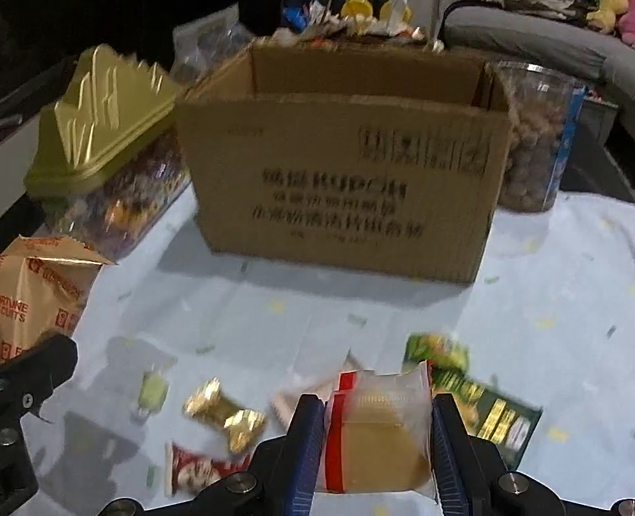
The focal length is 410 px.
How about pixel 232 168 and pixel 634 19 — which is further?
pixel 634 19

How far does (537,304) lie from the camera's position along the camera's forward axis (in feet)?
0.96

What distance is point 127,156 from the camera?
0.35 meters

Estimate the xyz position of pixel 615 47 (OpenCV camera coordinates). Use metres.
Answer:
(1.327, -1.044, 1.350)

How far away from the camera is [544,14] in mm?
1535

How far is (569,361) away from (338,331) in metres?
0.17

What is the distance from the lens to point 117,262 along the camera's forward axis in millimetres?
375

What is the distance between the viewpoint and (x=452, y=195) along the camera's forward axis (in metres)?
0.26

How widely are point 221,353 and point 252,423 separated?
0.223 feet

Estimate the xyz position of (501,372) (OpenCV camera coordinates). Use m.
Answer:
(0.125, 0.078, 0.251)

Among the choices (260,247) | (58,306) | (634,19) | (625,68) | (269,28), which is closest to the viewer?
(58,306)

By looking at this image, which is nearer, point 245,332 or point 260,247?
point 245,332

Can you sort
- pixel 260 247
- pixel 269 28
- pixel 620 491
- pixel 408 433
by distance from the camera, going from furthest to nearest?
1. pixel 269 28
2. pixel 260 247
3. pixel 620 491
4. pixel 408 433

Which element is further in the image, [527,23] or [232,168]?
[527,23]

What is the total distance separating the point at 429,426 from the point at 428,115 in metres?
0.18

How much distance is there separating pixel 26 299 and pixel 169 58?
194.5 centimetres

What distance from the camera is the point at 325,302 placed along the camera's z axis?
0.31m

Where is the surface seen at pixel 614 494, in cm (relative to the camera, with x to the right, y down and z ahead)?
(17.8, 14.3, 16.9)

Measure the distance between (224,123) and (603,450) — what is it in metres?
0.34

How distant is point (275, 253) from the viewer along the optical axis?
1.135 feet

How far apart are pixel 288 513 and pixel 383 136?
0.22m

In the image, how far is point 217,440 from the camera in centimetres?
23.3

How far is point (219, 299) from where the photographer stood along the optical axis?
324 millimetres
